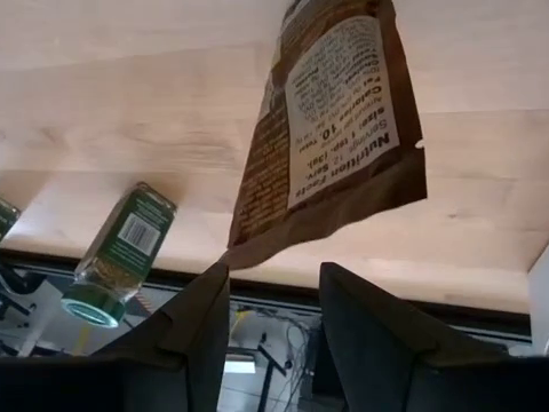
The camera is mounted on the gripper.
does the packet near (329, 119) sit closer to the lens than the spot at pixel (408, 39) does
yes
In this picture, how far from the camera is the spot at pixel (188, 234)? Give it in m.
about 0.344 m
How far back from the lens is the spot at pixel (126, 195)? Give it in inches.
about 11.9 in
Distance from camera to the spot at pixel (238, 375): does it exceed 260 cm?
yes
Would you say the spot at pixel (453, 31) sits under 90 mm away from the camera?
no
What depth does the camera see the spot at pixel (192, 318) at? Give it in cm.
about 6.6 cm
